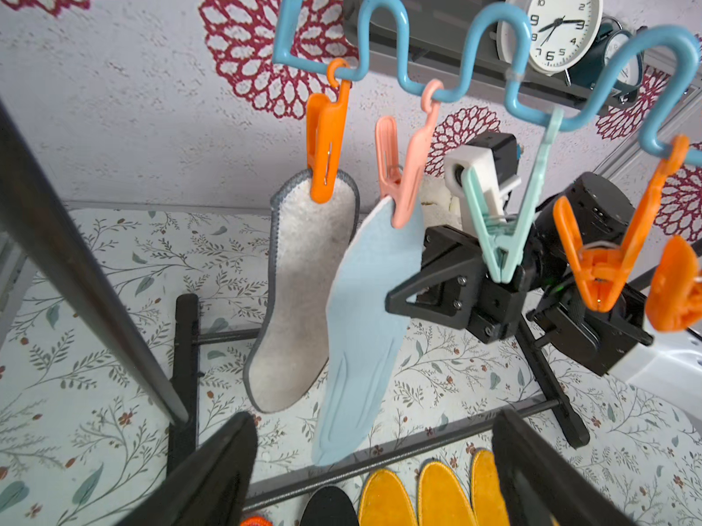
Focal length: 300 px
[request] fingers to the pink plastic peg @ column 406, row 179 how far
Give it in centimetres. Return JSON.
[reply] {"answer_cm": 12.4}
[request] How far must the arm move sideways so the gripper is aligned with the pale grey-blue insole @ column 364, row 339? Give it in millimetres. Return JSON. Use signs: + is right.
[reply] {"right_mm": -14}
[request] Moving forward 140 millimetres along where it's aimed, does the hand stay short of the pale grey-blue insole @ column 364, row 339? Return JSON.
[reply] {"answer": false}
